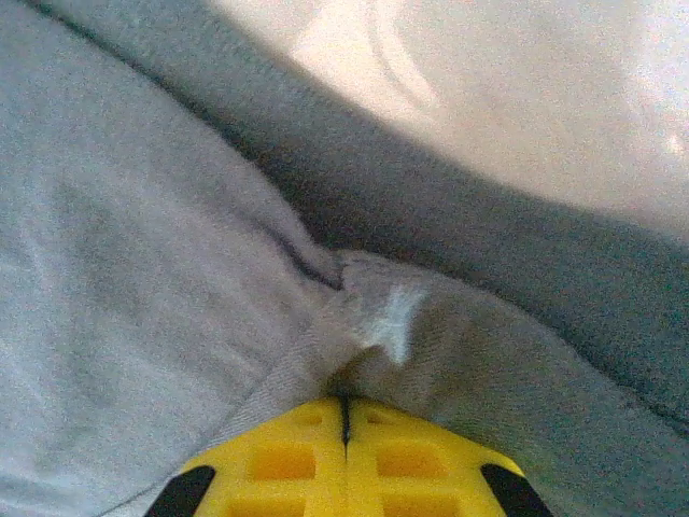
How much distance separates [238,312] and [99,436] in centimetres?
5.2

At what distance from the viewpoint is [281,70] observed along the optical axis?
63 millimetres

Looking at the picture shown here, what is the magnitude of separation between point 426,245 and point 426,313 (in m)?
0.01

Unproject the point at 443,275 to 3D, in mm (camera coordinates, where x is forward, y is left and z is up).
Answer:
(71, -17, -3)

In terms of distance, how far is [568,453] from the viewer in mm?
72

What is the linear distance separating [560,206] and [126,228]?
0.255 feet

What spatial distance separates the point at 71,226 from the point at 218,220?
0.03 m

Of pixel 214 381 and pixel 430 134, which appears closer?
pixel 430 134

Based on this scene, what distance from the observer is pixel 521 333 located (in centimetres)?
7.1

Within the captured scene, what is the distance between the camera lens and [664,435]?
69 millimetres

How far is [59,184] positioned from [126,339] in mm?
34

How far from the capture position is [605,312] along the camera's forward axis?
66mm

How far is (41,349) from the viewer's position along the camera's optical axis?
94mm

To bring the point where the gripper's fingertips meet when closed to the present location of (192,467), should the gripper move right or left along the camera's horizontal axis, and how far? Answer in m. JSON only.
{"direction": "left", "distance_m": 0.024}

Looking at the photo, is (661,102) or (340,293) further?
(340,293)

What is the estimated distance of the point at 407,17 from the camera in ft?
0.18

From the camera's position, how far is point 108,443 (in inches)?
3.91

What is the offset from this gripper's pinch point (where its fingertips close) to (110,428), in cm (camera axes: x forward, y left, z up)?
(0.5, 5.5, -0.4)

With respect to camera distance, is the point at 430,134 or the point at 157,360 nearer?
the point at 430,134

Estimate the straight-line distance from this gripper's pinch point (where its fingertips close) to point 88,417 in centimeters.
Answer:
6.0

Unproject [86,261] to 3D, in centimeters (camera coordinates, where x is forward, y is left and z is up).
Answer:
(8.6, 5.2, 0.0)

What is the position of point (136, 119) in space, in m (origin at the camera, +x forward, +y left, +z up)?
(0.076, 0.037, 0.025)

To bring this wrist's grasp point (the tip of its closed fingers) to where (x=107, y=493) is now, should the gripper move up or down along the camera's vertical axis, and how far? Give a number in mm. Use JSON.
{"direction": "down", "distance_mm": 25}

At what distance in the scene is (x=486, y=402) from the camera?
0.240 ft
